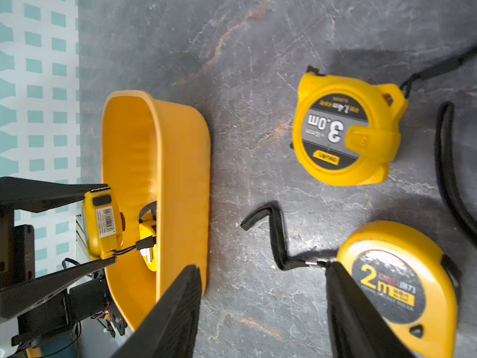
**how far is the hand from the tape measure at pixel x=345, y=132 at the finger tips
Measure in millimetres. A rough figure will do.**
82 mm

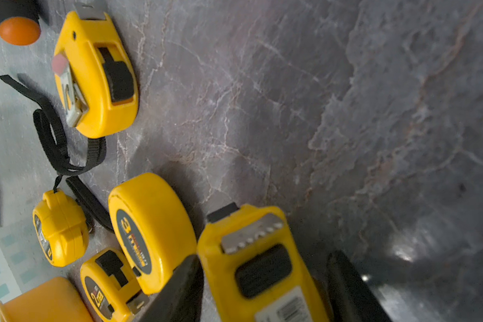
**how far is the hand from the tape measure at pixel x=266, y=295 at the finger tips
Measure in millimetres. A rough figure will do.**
25 mm

